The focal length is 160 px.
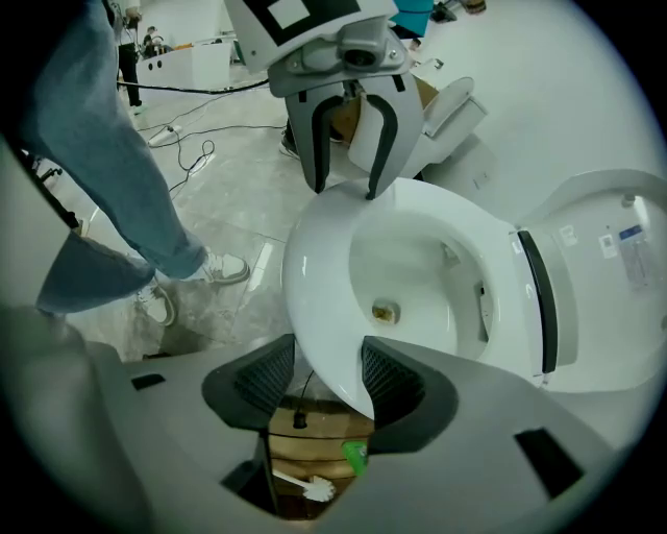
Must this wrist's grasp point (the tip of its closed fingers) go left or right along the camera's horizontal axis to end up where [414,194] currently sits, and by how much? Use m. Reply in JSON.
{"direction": "right", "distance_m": 0.099}

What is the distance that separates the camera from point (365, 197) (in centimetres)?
15.1

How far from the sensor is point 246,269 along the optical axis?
508 millimetres

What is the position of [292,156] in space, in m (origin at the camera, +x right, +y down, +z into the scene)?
(-0.232, -0.613, 0.807)

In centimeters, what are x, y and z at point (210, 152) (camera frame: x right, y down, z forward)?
(-70.2, -62.9, 66.1)

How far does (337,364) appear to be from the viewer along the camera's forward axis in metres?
0.098

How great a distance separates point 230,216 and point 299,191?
0.343 m

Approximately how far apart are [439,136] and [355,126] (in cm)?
63.2

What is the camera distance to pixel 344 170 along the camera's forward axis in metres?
0.919

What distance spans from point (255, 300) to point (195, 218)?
44.2 centimetres

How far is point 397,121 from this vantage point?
9.1 centimetres

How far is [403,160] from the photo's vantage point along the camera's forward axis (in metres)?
0.117

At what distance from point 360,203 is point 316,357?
0.138 metres

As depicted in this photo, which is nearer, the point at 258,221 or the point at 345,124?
the point at 258,221

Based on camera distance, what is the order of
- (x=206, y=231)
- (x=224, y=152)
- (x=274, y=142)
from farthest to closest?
(x=274, y=142) > (x=224, y=152) > (x=206, y=231)

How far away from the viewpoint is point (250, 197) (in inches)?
25.16

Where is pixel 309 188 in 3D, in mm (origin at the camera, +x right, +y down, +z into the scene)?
(-118, -378, 760)

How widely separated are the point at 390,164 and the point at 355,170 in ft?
3.252

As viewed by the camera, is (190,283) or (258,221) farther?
(258,221)

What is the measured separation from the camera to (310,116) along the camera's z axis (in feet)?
0.325

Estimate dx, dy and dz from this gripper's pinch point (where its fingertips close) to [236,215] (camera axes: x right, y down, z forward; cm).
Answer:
(-39.5, -24.9, 48.2)

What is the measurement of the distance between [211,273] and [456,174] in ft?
4.200

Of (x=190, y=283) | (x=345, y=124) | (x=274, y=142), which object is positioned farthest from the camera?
(x=345, y=124)

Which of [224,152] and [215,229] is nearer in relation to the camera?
[215,229]

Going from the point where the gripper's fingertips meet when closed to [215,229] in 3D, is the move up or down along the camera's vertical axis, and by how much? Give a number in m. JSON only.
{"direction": "up", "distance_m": 0.182}

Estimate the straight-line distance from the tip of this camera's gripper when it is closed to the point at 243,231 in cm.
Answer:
60.9

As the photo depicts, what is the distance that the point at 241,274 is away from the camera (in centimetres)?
49.2
